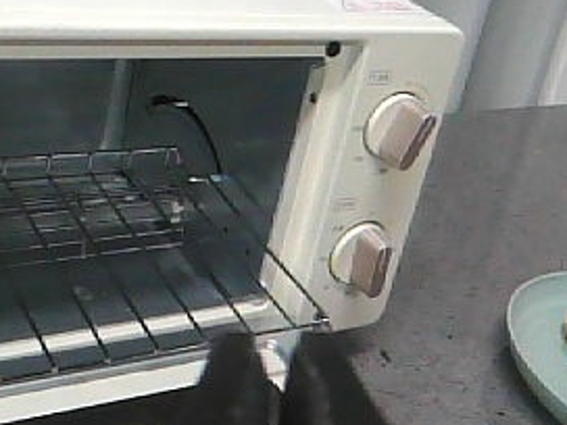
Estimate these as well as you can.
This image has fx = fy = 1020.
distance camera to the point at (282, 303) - 0.526 metres
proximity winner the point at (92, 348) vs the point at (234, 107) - the point at (92, 348)
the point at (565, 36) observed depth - 1.062 metres
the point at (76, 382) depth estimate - 0.465 metres
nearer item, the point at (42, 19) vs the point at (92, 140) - the point at (42, 19)
